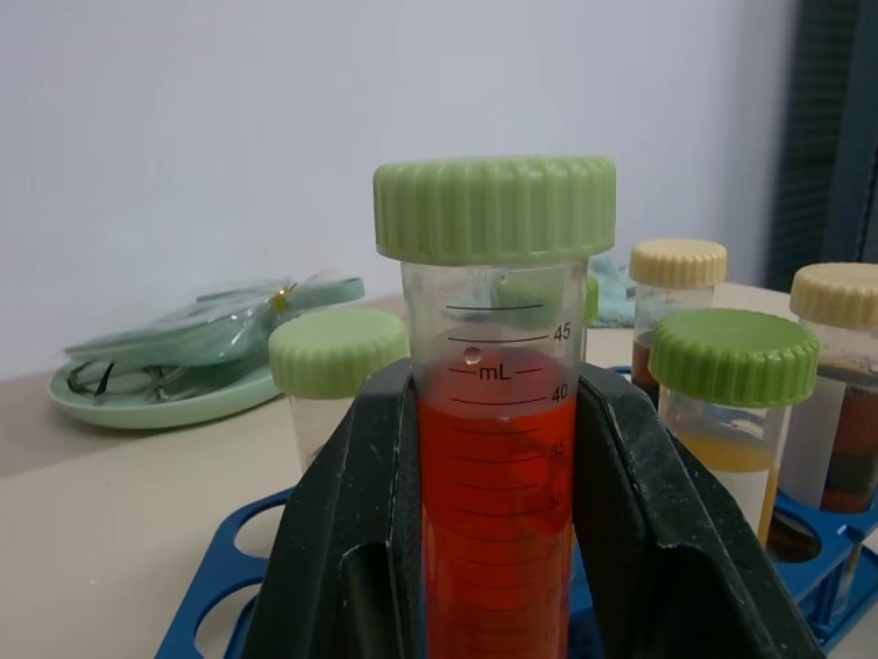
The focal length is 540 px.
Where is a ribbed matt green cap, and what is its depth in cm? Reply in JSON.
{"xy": [526, 209], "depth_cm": 6.5}
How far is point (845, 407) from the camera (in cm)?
16.6
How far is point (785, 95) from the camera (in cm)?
102.0
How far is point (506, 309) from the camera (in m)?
0.073
